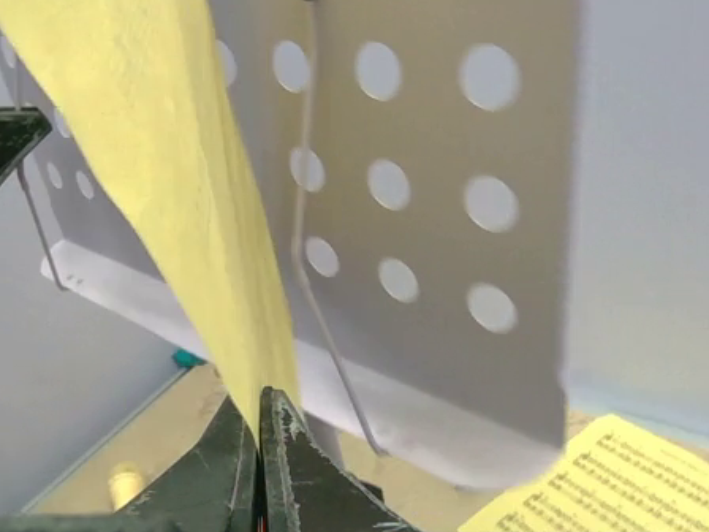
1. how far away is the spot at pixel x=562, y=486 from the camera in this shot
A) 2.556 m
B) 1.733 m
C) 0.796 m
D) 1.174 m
C) 0.796 m
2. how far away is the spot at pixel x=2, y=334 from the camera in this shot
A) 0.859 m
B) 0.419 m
A) 0.859 m
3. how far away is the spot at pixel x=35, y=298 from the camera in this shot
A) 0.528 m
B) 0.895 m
B) 0.895 m
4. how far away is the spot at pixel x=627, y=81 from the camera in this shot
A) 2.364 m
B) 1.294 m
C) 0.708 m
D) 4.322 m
C) 0.708 m
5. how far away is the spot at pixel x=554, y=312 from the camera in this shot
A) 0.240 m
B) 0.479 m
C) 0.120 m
A) 0.240 m
